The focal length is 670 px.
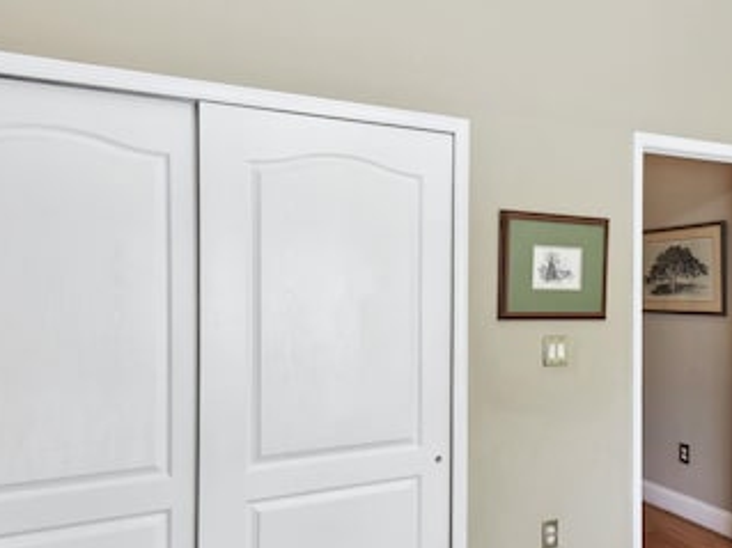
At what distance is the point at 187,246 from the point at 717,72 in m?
2.47

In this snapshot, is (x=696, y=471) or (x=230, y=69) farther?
(x=696, y=471)

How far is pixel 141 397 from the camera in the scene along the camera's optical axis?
7.31 feet

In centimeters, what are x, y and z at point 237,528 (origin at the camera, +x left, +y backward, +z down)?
(39, -228, 83)

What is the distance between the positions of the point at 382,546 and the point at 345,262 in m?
1.03

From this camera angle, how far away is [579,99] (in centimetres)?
270

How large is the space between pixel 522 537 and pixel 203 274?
5.20ft

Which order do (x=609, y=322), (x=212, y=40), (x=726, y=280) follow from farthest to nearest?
1. (x=726, y=280)
2. (x=609, y=322)
3. (x=212, y=40)

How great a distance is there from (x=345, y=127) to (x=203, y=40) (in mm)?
507

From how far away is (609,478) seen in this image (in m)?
2.73

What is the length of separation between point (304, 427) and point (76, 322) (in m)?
0.75

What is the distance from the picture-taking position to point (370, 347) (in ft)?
7.92

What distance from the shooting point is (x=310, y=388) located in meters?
2.36

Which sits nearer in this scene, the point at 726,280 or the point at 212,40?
the point at 212,40

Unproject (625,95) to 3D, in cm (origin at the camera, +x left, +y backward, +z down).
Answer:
(-113, -277, -78)

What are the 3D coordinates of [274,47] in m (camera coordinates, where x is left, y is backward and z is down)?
(0.28, -2.36, -0.76)

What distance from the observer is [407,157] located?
95.9 inches

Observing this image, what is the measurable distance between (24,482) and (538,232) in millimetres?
1871

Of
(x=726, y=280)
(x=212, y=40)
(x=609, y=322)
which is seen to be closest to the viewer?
(x=212, y=40)

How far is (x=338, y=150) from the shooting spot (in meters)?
2.37

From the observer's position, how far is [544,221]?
2613 mm

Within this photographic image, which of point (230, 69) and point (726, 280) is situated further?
point (726, 280)

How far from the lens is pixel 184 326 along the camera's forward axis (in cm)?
225
